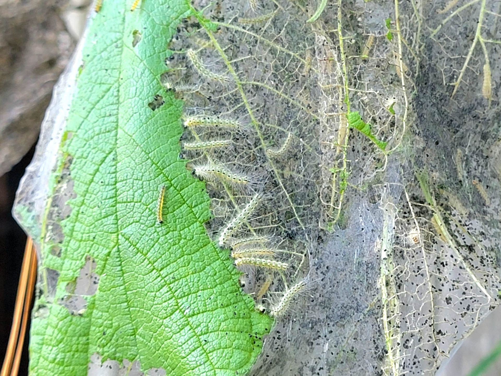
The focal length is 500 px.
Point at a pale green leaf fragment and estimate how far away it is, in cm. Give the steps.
Location: (364, 128)
Edge pixels: (348, 113), (384, 148)
Apparent size = sqrt((384 - 348)^2 + (148 - 113)^2) = 50 px
True size: about 1.3 cm
Depth = focal length * true size / apparent size = 500 * 1.3 / 50 = 13.0 cm
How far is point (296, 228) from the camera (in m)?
0.130
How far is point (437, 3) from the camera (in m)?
0.140
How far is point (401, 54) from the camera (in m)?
0.134
